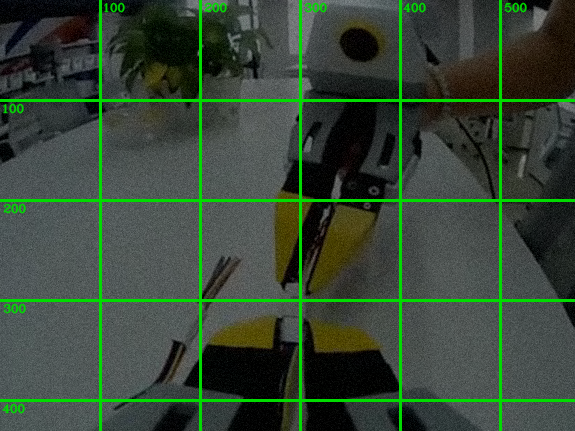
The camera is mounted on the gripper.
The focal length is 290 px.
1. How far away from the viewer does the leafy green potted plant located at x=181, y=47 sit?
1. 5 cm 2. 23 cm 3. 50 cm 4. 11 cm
3. 50 cm
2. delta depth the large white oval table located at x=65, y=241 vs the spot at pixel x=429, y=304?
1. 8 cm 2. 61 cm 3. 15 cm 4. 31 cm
1. 8 cm
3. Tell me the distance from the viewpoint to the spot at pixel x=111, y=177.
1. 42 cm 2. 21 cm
1. 42 cm
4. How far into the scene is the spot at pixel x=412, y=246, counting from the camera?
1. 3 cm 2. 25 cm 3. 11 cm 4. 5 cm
2. 25 cm
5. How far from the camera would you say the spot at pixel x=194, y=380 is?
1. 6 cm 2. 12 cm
1. 6 cm
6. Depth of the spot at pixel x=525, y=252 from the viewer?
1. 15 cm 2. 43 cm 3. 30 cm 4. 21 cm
4. 21 cm
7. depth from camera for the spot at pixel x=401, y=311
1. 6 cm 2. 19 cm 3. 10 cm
2. 19 cm
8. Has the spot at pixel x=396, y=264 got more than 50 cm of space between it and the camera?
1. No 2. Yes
1. No
